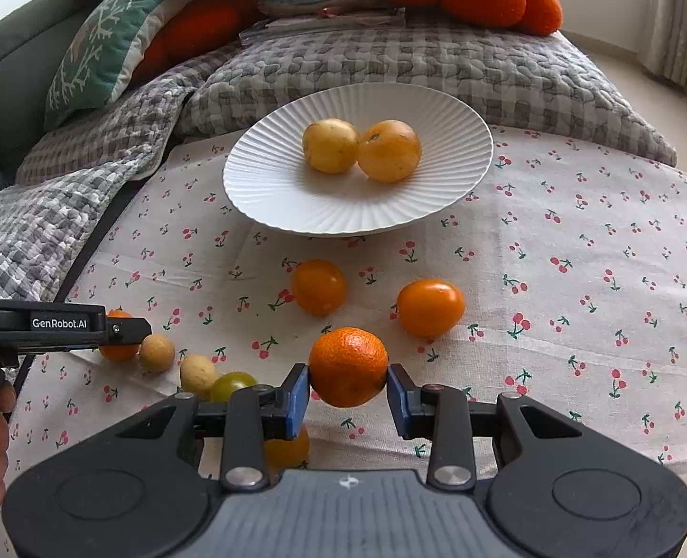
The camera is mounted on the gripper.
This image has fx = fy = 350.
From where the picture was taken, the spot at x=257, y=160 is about 283 millimeters away.
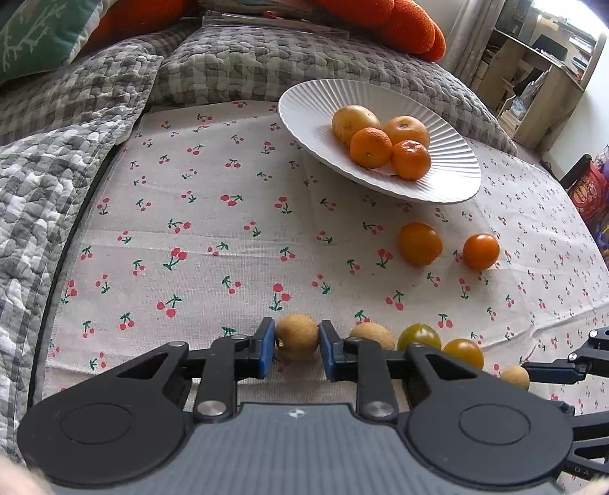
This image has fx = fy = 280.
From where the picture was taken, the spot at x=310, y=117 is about 254 millimeters away.
